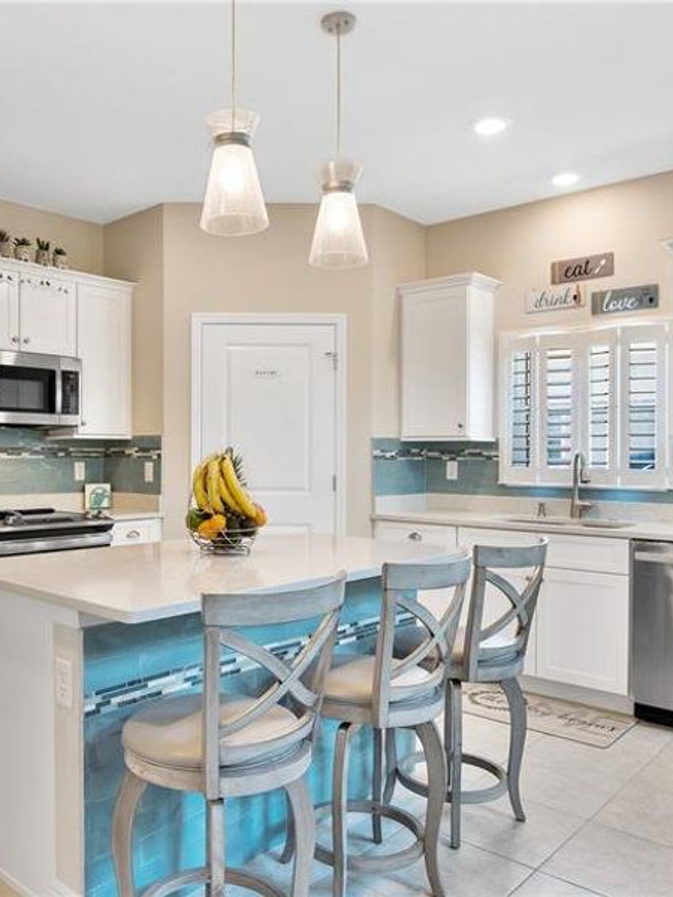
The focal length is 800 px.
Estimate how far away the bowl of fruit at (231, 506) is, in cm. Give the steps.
Opposite edges: (228, 448), (227, 553)
Real span ~ 34.8 cm
Span in pixels = sqrt((228 - 227)**2 + (553 - 448)**2) = 105 px
Depth = focal length * real span / span in pixels = 800 * 34.8 / 105 = 265.1 cm
